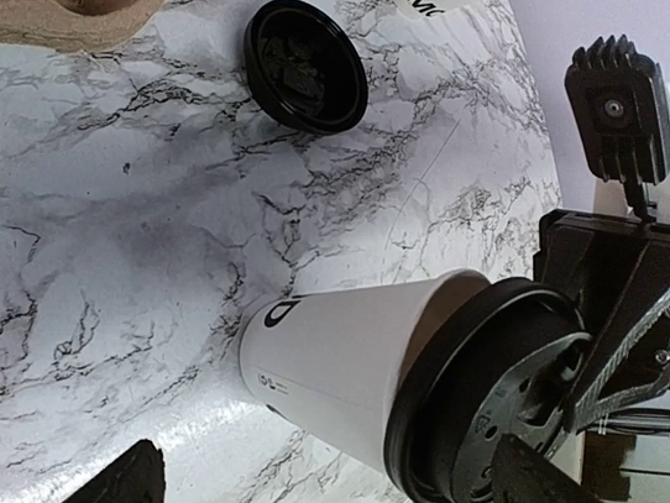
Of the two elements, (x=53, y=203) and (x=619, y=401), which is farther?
(x=53, y=203)

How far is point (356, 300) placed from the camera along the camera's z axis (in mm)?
163

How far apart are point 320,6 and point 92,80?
17.7cm

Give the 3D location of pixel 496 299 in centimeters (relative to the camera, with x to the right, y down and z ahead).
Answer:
(4.6, 1.4, 11.3)

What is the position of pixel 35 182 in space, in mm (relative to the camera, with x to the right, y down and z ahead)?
(-124, -29, 140)

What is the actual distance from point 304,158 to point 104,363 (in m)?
0.158

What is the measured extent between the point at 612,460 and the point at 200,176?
119.61 inches

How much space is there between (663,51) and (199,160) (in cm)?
73.2

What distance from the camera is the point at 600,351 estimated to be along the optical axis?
0.371 ft

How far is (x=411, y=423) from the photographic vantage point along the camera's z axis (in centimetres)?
11.0

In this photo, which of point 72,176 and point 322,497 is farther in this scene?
point 322,497

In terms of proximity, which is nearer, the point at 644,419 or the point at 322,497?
the point at 322,497

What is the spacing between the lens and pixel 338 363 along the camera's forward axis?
14.4 cm

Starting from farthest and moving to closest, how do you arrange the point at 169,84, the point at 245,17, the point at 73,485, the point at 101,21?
the point at 245,17, the point at 169,84, the point at 73,485, the point at 101,21

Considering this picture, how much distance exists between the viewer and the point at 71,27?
0.343 ft

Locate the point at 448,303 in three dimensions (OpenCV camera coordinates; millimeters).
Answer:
(38, 17, 136)

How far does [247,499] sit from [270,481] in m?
0.017

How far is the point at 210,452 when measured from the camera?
0.187 metres

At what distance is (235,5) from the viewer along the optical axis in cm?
21.5

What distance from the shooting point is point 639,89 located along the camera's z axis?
0.108 meters

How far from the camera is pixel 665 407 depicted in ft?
1.976

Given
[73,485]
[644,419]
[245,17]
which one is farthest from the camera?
[644,419]

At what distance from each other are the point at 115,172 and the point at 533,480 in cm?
18.8
